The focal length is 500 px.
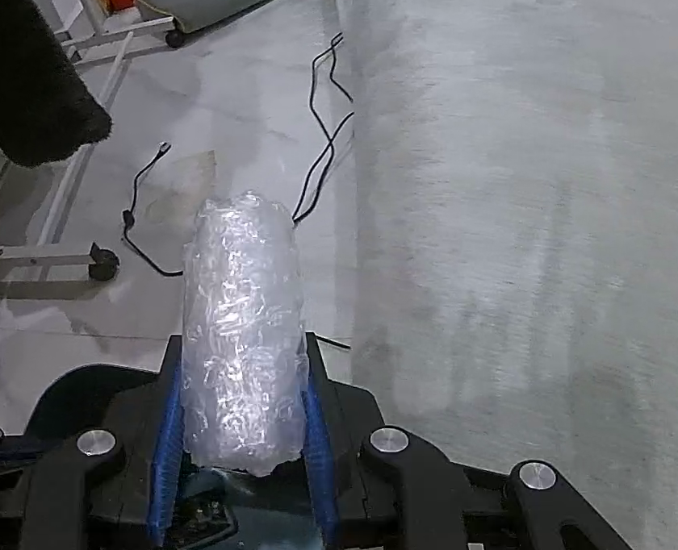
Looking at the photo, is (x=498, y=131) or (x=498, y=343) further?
(x=498, y=131)

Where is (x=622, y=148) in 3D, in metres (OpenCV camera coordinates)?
(0.127, -0.049, 0.186)

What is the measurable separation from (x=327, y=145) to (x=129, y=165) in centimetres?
36.1

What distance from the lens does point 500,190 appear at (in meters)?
0.20

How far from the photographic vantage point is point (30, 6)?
31.7 cm

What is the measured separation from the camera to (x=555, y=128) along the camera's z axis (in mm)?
201

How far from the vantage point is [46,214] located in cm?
75.9

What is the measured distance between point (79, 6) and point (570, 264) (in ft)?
4.09

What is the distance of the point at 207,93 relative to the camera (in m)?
0.92

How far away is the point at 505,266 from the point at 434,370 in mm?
46

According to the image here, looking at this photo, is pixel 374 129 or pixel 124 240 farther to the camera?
pixel 124 240

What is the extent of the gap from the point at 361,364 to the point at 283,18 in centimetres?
103.9

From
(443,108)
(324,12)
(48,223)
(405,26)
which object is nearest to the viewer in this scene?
(443,108)

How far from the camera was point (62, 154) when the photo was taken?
43.4 centimetres

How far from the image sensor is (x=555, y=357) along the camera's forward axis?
151mm

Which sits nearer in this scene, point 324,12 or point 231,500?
point 231,500

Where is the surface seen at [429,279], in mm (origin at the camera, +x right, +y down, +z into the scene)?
(37, 2, 201)

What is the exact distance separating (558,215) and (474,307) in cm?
4.9

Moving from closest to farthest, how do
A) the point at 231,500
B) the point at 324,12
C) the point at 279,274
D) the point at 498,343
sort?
1. the point at 279,274
2. the point at 498,343
3. the point at 231,500
4. the point at 324,12

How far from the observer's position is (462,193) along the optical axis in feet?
0.68

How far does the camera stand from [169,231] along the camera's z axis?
0.73 metres

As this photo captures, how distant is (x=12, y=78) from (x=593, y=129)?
0.46 m

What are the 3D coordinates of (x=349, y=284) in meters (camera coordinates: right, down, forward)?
(0.014, 0.012, 0.664)
